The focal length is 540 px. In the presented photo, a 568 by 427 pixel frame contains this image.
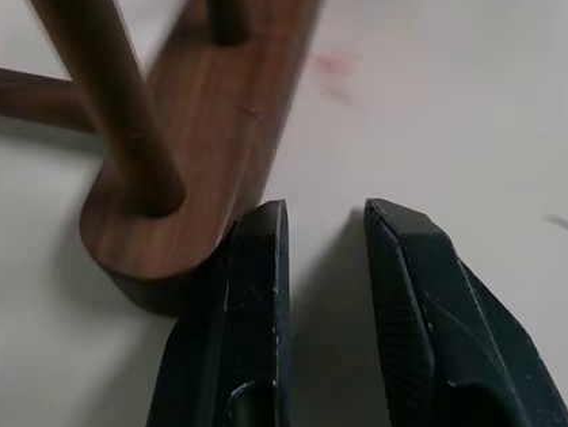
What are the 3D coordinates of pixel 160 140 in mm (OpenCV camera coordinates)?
(-18, -11, 77)

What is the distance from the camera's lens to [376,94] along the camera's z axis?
11.0 cm

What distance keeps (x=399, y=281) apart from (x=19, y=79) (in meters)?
0.087

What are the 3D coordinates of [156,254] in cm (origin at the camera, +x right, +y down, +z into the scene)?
(-2.0, 0.6, 8.6)

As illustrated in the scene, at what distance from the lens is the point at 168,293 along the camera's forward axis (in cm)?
8.7

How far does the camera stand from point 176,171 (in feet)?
0.286

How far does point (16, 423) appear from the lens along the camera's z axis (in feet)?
0.282

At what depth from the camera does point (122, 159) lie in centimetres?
7.6

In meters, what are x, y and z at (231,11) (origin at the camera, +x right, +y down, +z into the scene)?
(-0.010, -0.039, 0.101)

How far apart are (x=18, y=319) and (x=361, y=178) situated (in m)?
0.066

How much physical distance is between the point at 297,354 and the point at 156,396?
0.035 m

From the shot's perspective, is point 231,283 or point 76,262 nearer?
point 231,283

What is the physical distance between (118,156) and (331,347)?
4.7 cm

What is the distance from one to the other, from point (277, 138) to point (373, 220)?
27mm

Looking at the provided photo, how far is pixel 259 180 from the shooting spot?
10.0 centimetres

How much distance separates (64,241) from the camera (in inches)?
3.78

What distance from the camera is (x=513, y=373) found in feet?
0.205

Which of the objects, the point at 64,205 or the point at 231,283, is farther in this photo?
the point at 64,205

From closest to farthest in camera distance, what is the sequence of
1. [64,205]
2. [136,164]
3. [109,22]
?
1. [109,22]
2. [136,164]
3. [64,205]

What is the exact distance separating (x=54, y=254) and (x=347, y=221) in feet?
0.173

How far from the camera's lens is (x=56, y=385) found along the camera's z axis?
0.088m

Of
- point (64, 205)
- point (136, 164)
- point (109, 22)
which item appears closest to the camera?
point (109, 22)

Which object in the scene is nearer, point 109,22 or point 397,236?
point 109,22
